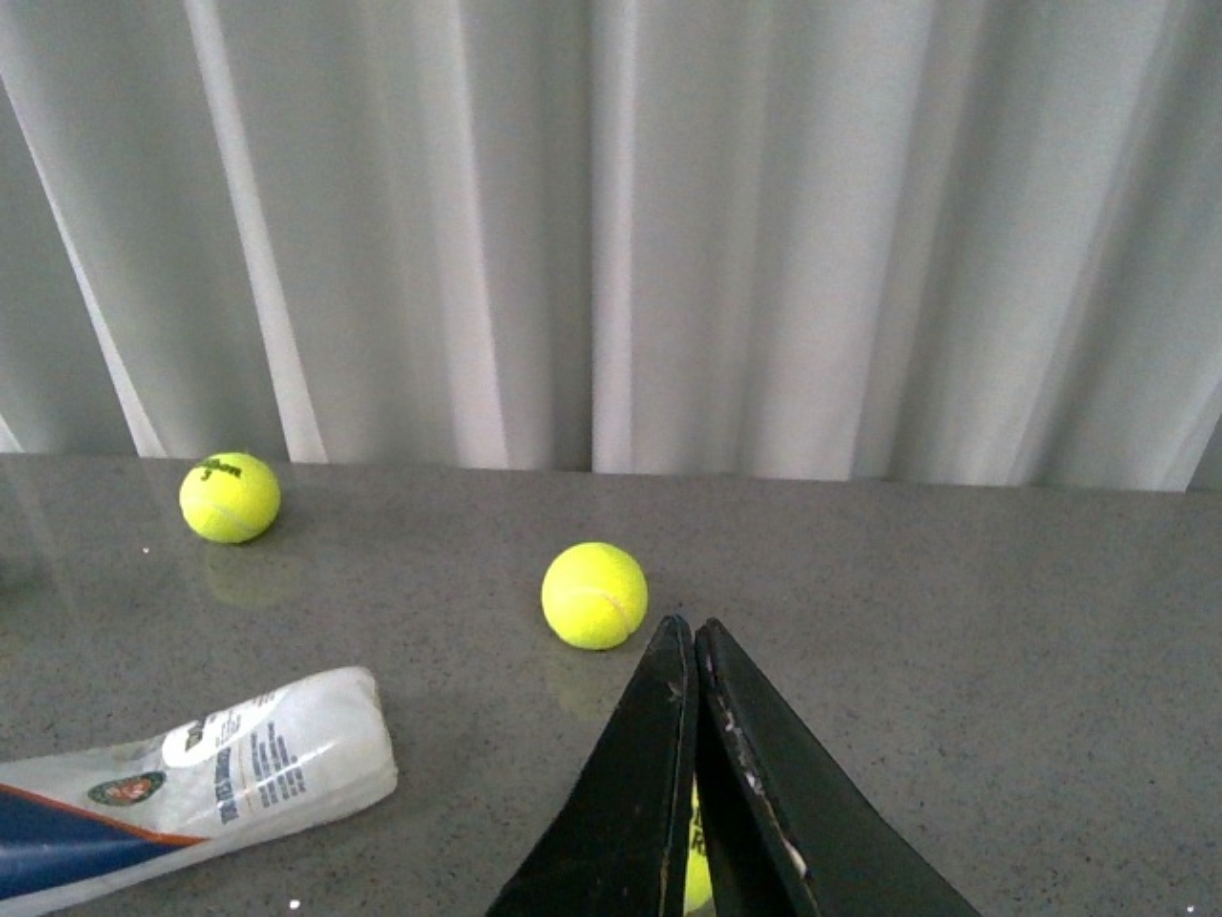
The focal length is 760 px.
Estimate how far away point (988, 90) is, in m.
0.539
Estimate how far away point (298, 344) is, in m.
0.625
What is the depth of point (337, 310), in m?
0.629
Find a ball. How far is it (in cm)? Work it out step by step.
Pixel: (596, 593)
Opposite edges: (541, 596), (646, 596)
Size in pixels = 646 - 541 = 105 px
True size: about 6.5 cm
Depth = focal length * true size / size in pixels = 760 * 6.5 / 105 = 47.0 cm
